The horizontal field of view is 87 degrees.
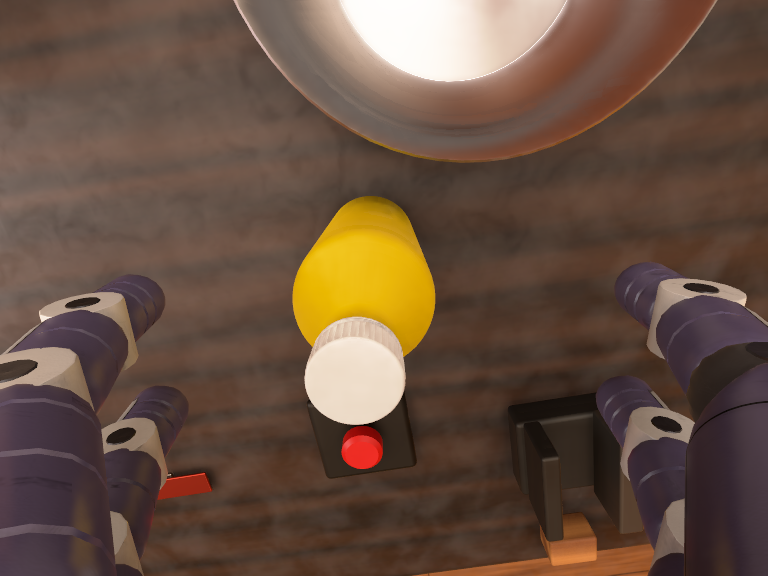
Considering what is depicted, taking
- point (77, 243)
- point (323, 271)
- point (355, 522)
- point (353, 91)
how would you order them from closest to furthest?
point (323, 271) → point (353, 91) → point (77, 243) → point (355, 522)

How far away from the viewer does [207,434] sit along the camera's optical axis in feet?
1.409

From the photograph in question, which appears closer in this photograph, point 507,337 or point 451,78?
point 451,78

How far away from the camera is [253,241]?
1.194ft

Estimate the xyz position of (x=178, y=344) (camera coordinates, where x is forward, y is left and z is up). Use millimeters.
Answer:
(396, 199, -55)

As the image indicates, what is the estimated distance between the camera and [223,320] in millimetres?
388

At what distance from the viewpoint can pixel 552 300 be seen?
0.384 meters

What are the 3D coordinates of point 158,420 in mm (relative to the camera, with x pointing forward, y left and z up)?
(184, 102, -60)

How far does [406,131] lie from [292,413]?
0.297 metres

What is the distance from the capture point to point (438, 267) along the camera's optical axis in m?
0.373

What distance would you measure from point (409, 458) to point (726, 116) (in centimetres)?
41.7

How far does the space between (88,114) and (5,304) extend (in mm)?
200

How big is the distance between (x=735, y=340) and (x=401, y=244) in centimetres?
12.7

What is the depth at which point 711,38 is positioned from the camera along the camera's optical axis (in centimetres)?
31.5

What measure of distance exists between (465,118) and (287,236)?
0.177 meters

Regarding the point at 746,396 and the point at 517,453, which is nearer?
the point at 746,396

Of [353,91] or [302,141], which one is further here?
[302,141]

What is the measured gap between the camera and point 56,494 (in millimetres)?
67

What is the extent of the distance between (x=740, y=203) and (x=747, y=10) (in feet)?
0.488

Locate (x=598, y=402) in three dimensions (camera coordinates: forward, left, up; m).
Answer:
(0.205, -0.108, -0.057)

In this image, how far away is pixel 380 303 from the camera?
0.166 meters

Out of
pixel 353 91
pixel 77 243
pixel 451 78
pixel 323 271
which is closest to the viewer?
pixel 323 271

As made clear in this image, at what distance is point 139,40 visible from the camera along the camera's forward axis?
0.313m
